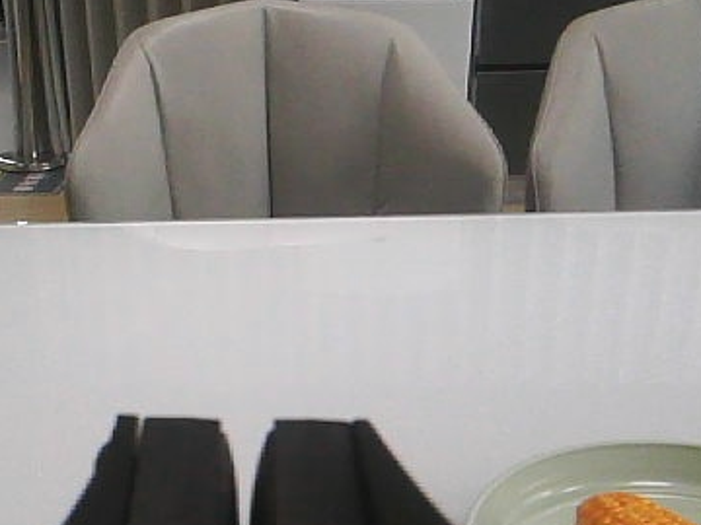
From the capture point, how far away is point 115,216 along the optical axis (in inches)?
41.31

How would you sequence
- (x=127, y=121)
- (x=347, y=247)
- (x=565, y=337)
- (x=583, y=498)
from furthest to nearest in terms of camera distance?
(x=127, y=121) → (x=347, y=247) → (x=565, y=337) → (x=583, y=498)

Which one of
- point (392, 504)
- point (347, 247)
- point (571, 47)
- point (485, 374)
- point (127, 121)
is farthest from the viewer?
point (571, 47)

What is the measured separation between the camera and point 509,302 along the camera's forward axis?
27.98 inches

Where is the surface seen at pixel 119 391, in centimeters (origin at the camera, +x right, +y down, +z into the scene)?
(-14.1, 7.9, 57.4)

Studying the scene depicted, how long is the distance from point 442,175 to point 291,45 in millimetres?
249

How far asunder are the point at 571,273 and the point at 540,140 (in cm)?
38.9

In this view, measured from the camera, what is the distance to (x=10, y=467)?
1.604 feet

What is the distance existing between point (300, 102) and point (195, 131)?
134mm

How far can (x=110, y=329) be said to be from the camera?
66.0 cm

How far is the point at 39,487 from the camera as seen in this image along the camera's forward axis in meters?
0.474

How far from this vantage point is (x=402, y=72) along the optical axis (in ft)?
3.716

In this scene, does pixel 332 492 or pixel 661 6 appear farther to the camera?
pixel 661 6

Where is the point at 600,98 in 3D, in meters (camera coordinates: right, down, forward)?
(0.292, -0.194, 1.170)

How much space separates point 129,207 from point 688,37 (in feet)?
2.303

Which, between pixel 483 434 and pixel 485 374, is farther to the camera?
pixel 485 374

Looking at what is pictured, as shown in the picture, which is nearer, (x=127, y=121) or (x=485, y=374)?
(x=485, y=374)

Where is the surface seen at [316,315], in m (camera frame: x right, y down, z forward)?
(-0.024, 0.038, 0.686)

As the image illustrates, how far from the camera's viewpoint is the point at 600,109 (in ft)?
3.835

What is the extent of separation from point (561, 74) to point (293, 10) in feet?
1.084

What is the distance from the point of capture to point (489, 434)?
531 millimetres

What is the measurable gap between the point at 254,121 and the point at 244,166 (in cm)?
5.6

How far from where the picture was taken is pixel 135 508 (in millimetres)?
90
